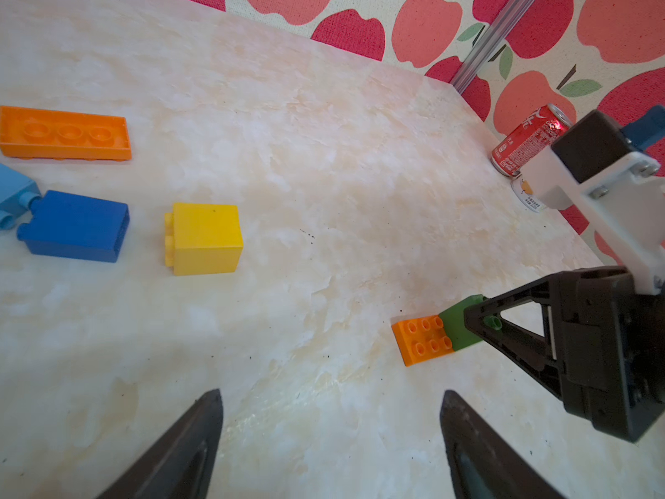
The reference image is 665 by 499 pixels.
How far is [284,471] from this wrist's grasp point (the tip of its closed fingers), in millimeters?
91

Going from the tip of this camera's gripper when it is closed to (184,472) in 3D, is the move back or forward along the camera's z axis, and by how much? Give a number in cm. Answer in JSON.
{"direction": "back", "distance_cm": 2.2}

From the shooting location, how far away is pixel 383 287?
0.254 meters

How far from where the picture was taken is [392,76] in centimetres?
55.1

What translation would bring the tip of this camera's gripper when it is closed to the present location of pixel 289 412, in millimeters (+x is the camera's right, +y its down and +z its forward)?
(-26, 43, 73)

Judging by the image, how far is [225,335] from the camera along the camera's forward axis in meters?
0.175

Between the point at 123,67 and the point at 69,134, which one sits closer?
the point at 69,134

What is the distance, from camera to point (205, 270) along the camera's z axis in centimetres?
18.6

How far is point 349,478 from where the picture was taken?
16.6 centimetres

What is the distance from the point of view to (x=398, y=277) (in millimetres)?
269

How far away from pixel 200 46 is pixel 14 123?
0.697 feet

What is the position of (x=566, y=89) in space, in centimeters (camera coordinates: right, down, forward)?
(50.3, -32.2, 59.5)

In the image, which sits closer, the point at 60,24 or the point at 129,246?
the point at 129,246

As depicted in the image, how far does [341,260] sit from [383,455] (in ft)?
0.441

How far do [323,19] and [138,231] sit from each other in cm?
50.0

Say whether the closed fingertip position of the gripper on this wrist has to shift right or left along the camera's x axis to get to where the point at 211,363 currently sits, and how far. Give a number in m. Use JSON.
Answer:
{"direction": "left", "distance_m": 0.070}

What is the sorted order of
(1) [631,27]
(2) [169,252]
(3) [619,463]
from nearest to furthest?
1. (2) [169,252]
2. (3) [619,463]
3. (1) [631,27]

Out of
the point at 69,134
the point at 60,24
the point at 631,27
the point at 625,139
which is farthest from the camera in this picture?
the point at 631,27

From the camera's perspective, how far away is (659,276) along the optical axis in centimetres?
13.0

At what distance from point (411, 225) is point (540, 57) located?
0.617 meters

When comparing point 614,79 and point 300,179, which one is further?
point 614,79

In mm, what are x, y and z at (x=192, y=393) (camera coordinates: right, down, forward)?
(-77, 73, 153)

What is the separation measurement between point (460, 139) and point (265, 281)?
19.73 inches

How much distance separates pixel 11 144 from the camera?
6.42 inches

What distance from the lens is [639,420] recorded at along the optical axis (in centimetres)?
12.2

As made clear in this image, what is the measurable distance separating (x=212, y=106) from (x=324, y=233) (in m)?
0.166

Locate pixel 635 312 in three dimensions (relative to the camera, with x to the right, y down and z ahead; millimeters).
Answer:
(143, 28, 132)
